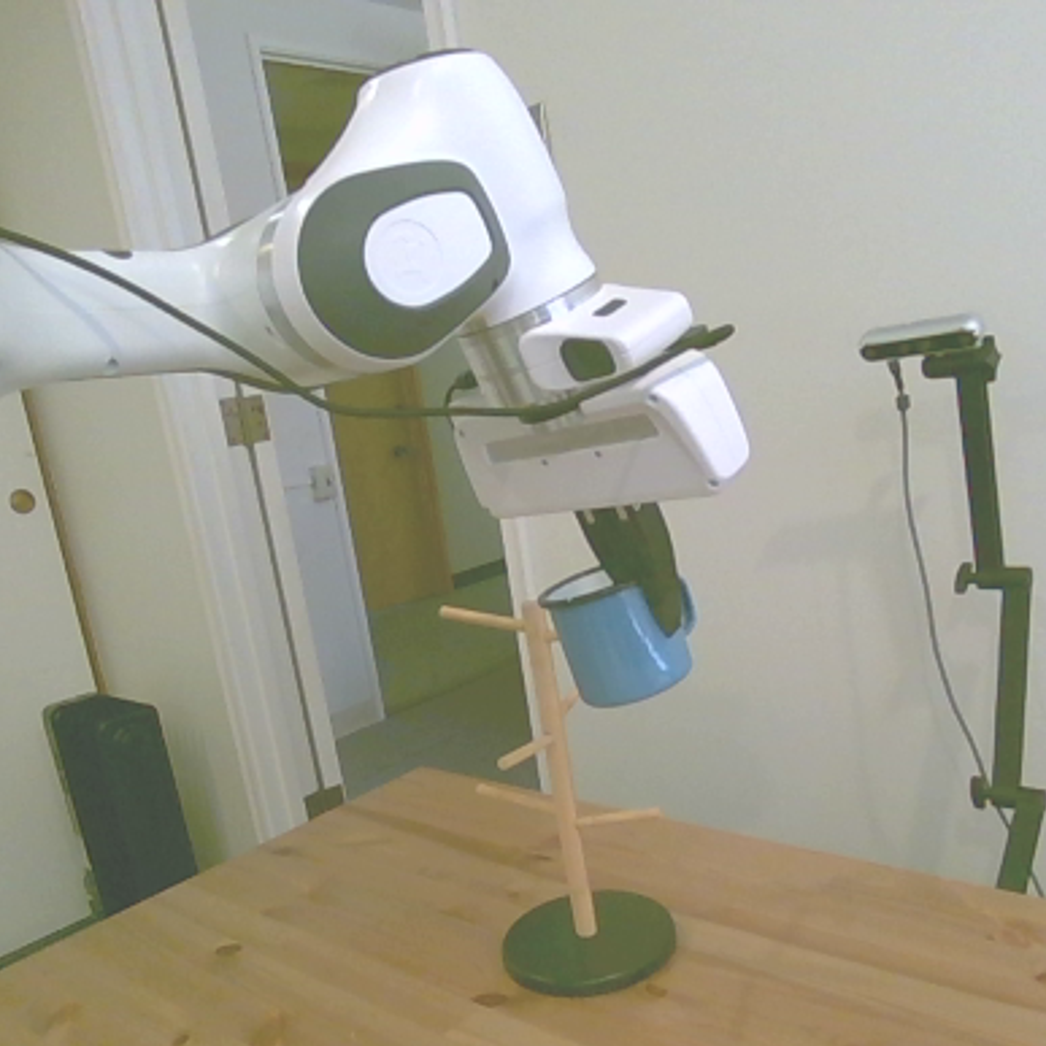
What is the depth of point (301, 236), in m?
0.49
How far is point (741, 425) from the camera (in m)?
0.58
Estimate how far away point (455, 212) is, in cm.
51.2
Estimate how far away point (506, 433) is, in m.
0.66
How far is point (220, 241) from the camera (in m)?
0.57
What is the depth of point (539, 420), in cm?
61.1
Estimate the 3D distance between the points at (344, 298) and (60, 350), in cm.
14.5
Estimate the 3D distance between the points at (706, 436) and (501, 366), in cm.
12.0
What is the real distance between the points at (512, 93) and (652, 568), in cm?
27.1
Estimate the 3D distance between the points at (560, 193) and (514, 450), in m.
0.15
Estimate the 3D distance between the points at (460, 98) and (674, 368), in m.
0.17
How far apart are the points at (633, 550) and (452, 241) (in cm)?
21.9
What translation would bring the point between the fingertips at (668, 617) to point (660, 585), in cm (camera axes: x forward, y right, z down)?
-2.6, -0.7, -1.9
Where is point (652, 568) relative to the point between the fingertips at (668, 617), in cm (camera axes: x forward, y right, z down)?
-3.5, -1.3, -2.9
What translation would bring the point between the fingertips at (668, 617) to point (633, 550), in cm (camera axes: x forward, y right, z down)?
-3.5, -2.4, -4.0
